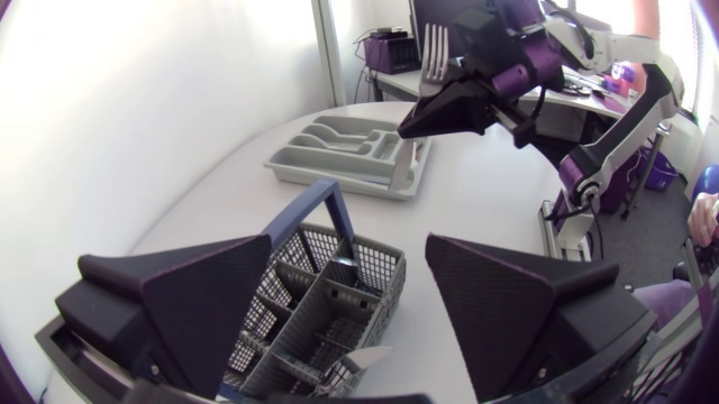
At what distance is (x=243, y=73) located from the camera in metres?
0.793

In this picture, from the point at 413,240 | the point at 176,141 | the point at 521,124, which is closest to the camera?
the point at 521,124

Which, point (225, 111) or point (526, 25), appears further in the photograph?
point (225, 111)

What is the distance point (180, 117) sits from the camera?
60.1cm

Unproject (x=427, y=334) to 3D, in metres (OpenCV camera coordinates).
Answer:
(0.105, 0.203, 0.286)

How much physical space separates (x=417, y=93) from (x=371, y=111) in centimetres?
28.0

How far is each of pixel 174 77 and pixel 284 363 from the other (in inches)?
28.82

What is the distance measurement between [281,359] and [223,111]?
77.3 centimetres

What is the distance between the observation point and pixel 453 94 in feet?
0.668

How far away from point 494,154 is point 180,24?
0.955 meters

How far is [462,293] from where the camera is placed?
0.074 meters

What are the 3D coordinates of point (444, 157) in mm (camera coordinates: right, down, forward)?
(237, -64, 601)

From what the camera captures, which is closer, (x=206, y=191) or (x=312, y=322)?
(x=312, y=322)

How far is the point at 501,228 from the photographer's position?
402 millimetres

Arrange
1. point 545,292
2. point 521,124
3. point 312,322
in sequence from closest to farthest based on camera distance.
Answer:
point 545,292
point 521,124
point 312,322

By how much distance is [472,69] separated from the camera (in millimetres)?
200

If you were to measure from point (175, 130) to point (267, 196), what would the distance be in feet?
1.167

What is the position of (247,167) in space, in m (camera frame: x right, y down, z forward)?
(-0.295, -0.045, 0.701)

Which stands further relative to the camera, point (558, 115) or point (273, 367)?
point (558, 115)

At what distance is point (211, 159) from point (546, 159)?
0.995m

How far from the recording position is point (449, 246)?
85 millimetres

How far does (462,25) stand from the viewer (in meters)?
0.179

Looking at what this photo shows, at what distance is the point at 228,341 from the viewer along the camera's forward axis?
0.211 ft
